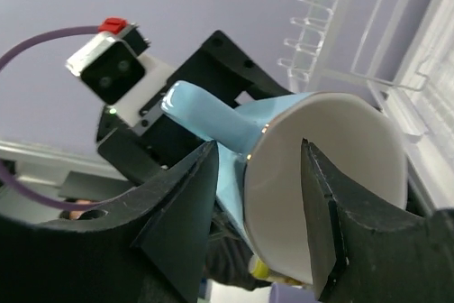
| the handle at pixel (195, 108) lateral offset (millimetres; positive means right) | -25 |
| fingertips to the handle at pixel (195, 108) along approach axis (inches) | 0.3 |
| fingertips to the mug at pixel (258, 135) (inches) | 0.3 |
